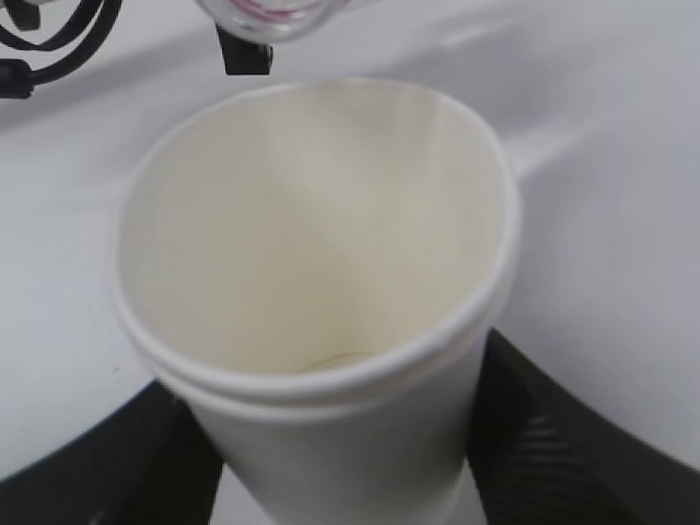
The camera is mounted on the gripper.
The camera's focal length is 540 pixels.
(1) does the camera sit more than 3 in from the cup @ (x=316, y=264)
Solution: Yes
(2) Which is farther out, pixel (x=419, y=97) or pixel (x=159, y=446)?
Solution: The farther one is pixel (x=419, y=97).
(3) camera to pixel (x=546, y=124) distance pls
I need it in inches. No need to be exact.
Solution: Looks like 10 in.
(4) Tell me how far into the scene pixel (x=316, y=481) sits, measured from the camera. I need it in inches. No need to be exact.
Solution: About 4 in from the camera.
(5) Say how far the cup @ (x=316, y=264) is from pixel (x=419, y=97). I need it in inches. No need to be exact.
Solution: approx 2 in
(6) closer to camera: pixel (x=439, y=74) or pixel (x=559, y=489)?
Solution: It looks like pixel (x=559, y=489) is nearer.
(7) Along the viewing direction, how far away is pixel (x=329, y=272), in inches? No need to be exact.
Solution: Approximately 6 in.
(8) What is the true 3D distance from pixel (x=546, y=124) to pixel (x=329, y=272), in inches? No need to be exact.
Solution: About 6 in.
